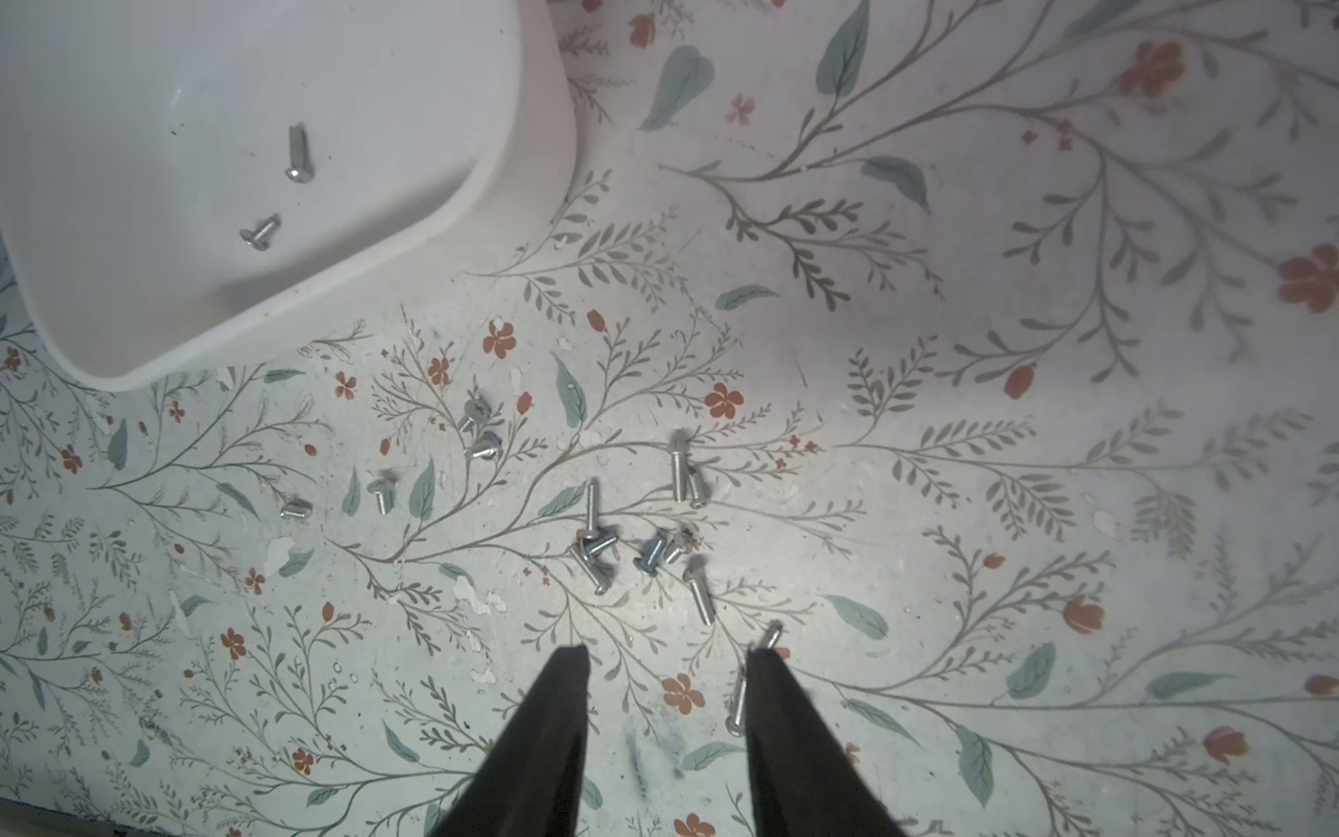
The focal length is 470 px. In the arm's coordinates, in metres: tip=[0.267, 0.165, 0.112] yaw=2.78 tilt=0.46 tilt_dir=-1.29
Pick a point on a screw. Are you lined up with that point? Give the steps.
Screw: at (694, 577)
Where the gripper would land: (738, 516)
Error right in the picture ≈ -0.015 m
Error up in the picture ≈ -0.024 m
Picture right, in the arm's axes = (cos(yaw), sin(yaw)) = (cos(2.78), sin(2.78)) = (-0.935, 0.354)
Picture up, in the arm's axes = (-sin(yaw), cos(yaw)) = (-0.354, -0.935)
Move = error right × picture right + error up × picture up = -0.015 × (-0.935, 0.354) + (-0.024) × (-0.354, -0.935) = (0.023, 0.017) m
New position = tip + move = (0.267, 0.165) + (0.023, 0.017) = (0.290, 0.182) m
Length of the move = √(0.023² + 0.017²) = 0.029 m
Lined up (within 0.02 m)? 0.029 ≥ 0.02, so no
